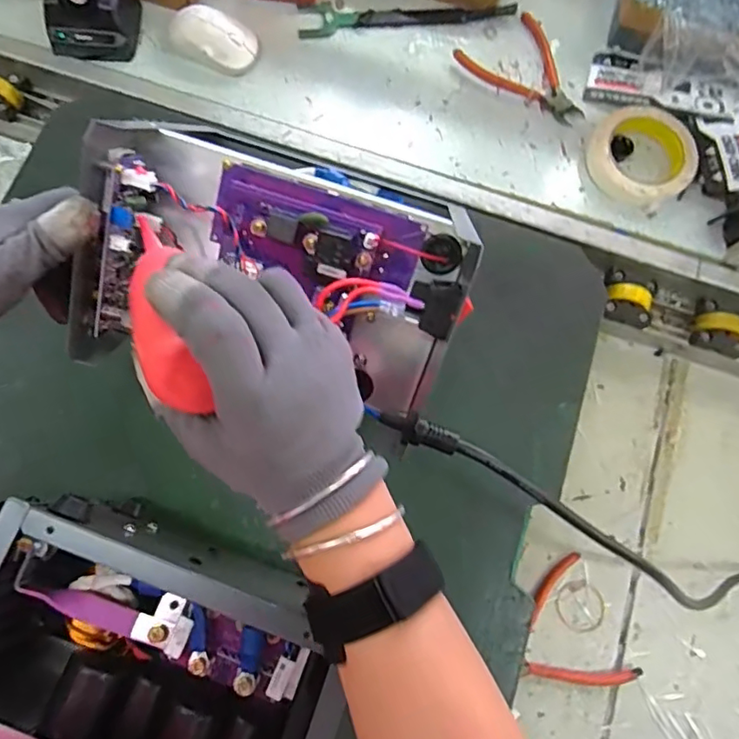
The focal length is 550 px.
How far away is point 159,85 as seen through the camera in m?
0.58

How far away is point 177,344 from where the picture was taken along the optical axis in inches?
8.78

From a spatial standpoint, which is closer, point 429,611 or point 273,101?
point 429,611

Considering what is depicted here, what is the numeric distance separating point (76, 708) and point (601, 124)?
26.47 inches

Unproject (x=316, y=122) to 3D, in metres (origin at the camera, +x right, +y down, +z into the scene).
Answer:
(-0.057, -0.264, 0.583)

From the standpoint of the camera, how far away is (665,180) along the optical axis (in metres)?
0.58

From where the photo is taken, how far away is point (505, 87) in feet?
1.97

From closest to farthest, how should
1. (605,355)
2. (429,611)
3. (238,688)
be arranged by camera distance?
(429,611), (238,688), (605,355)

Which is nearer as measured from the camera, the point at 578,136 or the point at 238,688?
the point at 238,688

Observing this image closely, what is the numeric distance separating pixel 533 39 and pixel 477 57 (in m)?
0.07

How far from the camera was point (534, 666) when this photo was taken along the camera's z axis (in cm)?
54.6

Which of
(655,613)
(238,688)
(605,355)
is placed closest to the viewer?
(238,688)

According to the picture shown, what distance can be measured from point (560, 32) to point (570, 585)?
60.9 centimetres

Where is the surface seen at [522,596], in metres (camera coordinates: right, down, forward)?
(0.134, 0.200, 0.493)

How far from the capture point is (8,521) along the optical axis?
330 mm

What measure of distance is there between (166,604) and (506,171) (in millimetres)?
507

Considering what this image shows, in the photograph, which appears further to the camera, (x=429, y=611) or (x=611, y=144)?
(x=611, y=144)

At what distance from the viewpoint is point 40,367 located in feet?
1.72

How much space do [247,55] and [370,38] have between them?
14.3 cm

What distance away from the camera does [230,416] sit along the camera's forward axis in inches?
8.76

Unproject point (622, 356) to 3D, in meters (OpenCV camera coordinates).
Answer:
(0.285, -0.014, 0.629)

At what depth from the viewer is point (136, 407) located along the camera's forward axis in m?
0.56

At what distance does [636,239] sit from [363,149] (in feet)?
0.98
